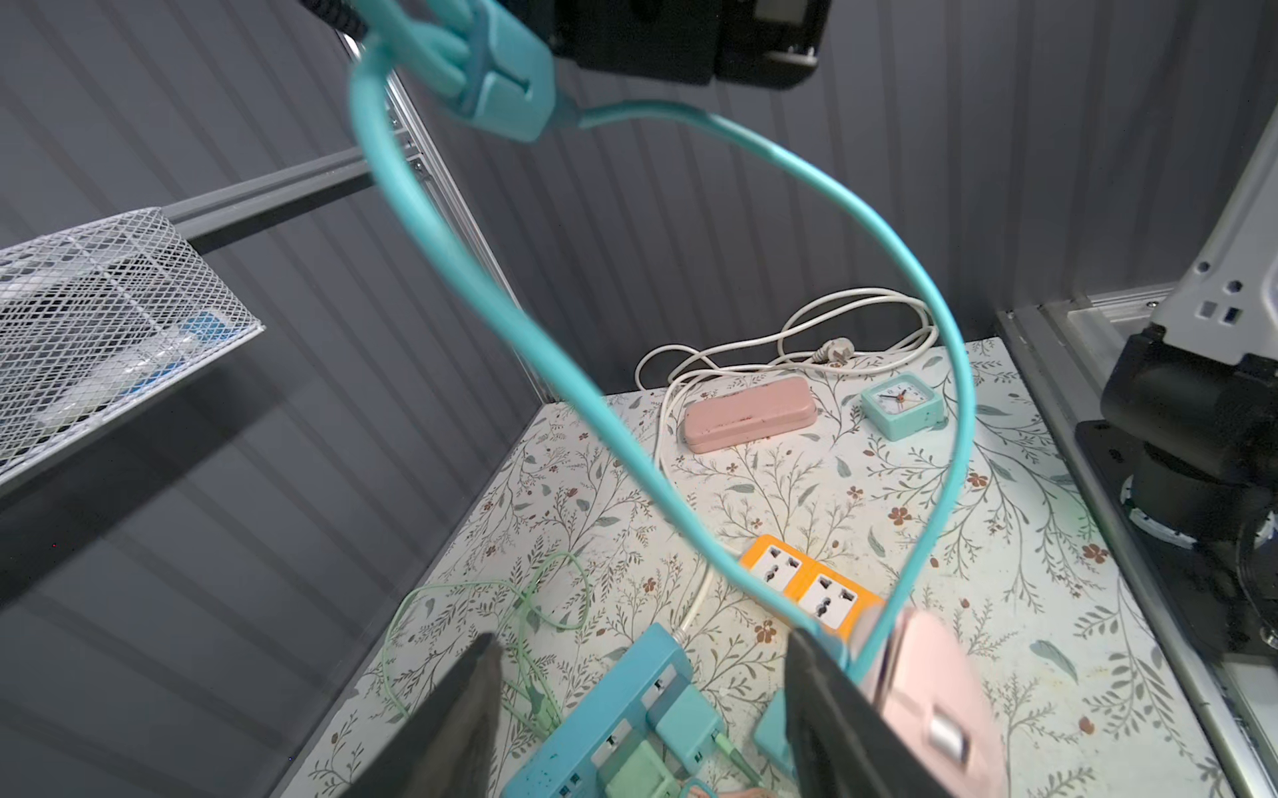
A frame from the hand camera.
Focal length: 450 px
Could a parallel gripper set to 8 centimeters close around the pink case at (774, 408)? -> yes
